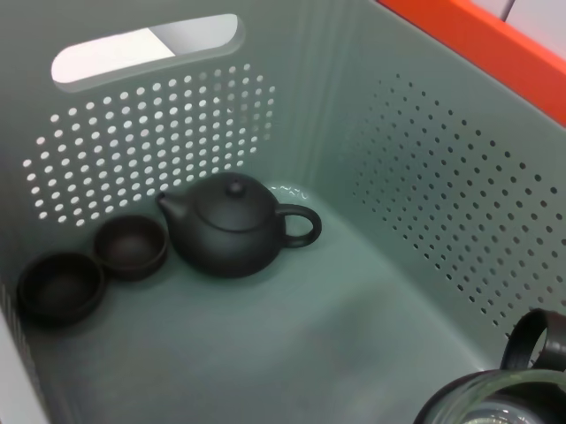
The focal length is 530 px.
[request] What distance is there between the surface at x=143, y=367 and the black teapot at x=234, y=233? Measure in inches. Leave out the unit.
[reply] 3.9
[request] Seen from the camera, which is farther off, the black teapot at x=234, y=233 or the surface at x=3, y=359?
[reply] black teapot at x=234, y=233
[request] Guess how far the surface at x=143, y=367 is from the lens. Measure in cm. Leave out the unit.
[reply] 32.8
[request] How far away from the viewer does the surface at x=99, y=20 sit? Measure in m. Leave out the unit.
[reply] 0.273
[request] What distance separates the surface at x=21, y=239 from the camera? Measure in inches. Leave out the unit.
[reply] 12.9
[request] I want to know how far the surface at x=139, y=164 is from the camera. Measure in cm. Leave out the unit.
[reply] 35.1
